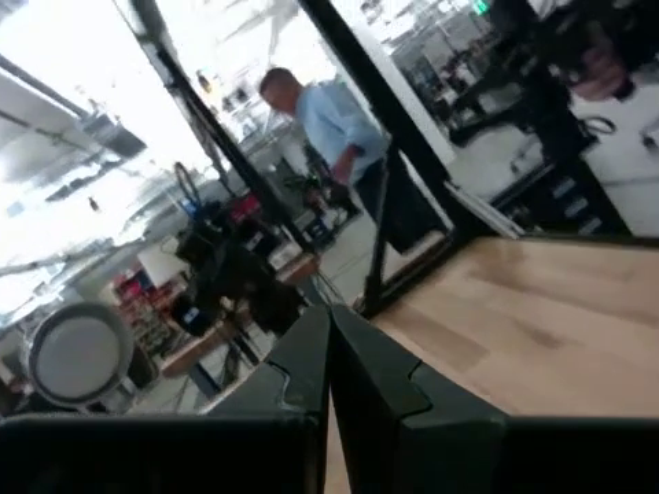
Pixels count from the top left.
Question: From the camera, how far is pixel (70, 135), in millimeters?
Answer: Approx. 4001 mm

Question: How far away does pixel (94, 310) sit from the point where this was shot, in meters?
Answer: Approx. 0.515 m

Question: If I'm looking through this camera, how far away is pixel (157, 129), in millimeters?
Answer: Approx. 4508 mm

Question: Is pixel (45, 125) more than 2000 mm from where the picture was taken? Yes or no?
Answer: Yes

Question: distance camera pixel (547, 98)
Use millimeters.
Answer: Approx. 766 mm

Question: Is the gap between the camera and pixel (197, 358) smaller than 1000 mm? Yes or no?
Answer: No

